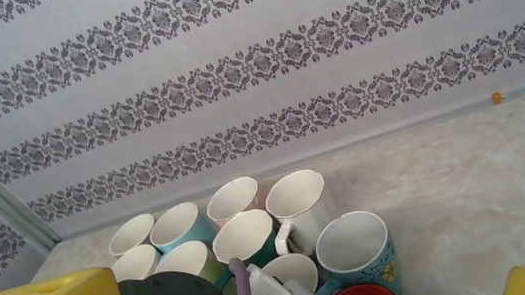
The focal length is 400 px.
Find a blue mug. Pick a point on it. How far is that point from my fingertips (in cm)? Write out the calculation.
Where the fingertips would meet: at (311, 286), depth ≈ 9.3 cm
Blue mug: at (354, 248), depth ≈ 46.4 cm
Forward = object depth − fingertip depth = 46.4 − 9.3 = 37.1 cm
Right of the fingertips ≈ 5.3 cm
Down from the fingertips ≈ 9.5 cm
Total distance = √(forward² + right² + down²) = √(37.1² + 5.3² + 9.5²) = 38.7 cm
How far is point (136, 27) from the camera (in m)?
0.659
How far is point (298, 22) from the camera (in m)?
0.643
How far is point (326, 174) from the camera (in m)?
0.701
